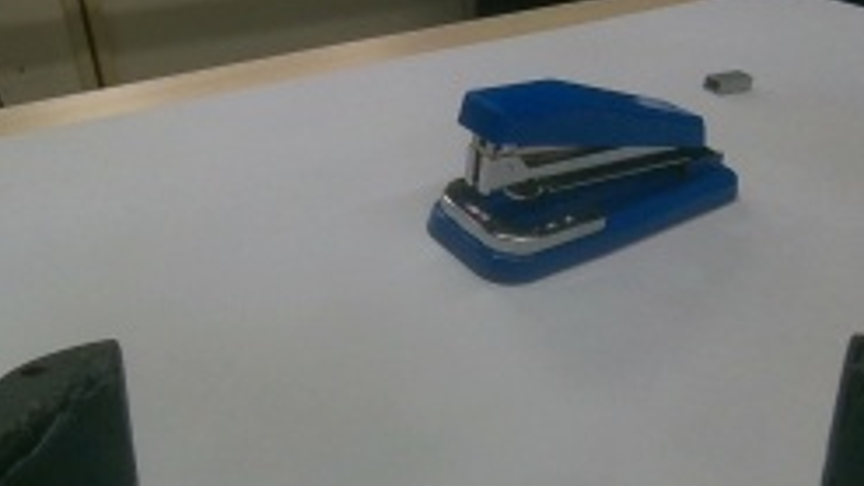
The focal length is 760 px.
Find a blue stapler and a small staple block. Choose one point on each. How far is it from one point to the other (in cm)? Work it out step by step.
Blue stapler: at (596, 169), depth ~ 29.5 cm
Small staple block: at (729, 82), depth ~ 42.3 cm
Gap across the image ~ 13.1 cm
Depth gap = 42.3 - 29.5 = 12.8 cm
Total distance = sqrt(gap across the image**2 + depth gap**2) = sqrt(13.1**2 + 12.8**2) = 18.3 cm
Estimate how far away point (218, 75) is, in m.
0.503
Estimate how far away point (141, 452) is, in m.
0.211
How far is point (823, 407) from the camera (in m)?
0.229
